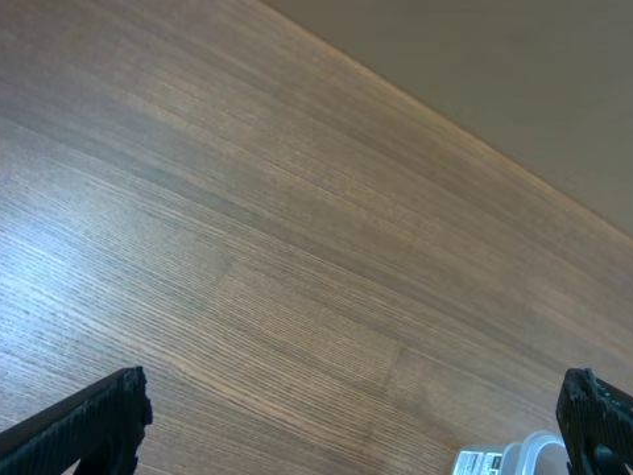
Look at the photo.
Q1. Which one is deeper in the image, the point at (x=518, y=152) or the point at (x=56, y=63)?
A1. the point at (x=518, y=152)

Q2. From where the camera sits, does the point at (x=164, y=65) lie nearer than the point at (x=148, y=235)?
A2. no

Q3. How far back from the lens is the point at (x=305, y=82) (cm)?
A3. 46.0 centimeters

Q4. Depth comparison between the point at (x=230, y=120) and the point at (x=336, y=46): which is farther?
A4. the point at (x=336, y=46)

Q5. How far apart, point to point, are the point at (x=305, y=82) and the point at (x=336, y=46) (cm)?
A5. 7.1 centimeters

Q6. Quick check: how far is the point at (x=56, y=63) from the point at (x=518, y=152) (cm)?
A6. 48.5 centimeters

